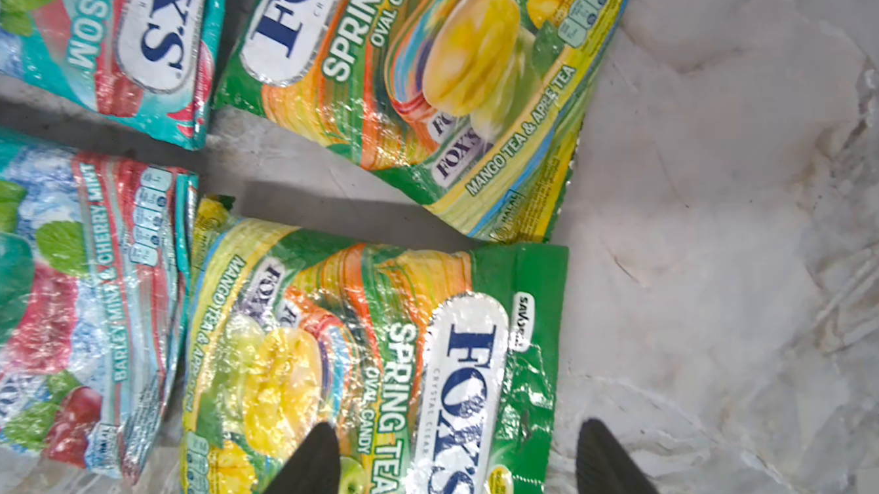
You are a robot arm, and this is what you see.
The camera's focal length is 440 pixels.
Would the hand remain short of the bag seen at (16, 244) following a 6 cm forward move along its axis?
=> Yes.
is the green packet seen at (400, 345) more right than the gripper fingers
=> No.
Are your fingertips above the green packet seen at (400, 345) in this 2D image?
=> No.
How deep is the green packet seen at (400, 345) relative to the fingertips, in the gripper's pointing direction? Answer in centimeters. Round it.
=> Around 7 cm.
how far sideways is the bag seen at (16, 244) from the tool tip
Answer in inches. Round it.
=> Left 7 in.
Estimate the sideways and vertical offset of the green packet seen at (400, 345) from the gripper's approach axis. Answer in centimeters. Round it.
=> Left 2 cm, down 4 cm.
